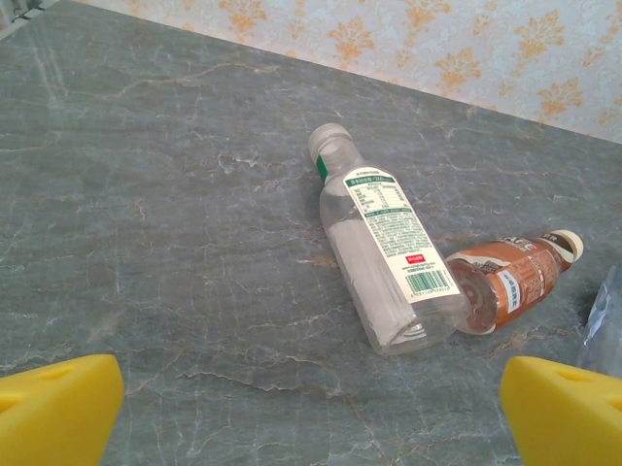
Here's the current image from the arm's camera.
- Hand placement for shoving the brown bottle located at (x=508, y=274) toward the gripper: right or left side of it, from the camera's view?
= right
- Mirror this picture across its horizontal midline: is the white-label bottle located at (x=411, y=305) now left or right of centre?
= right
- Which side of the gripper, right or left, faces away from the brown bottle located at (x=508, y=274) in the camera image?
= left
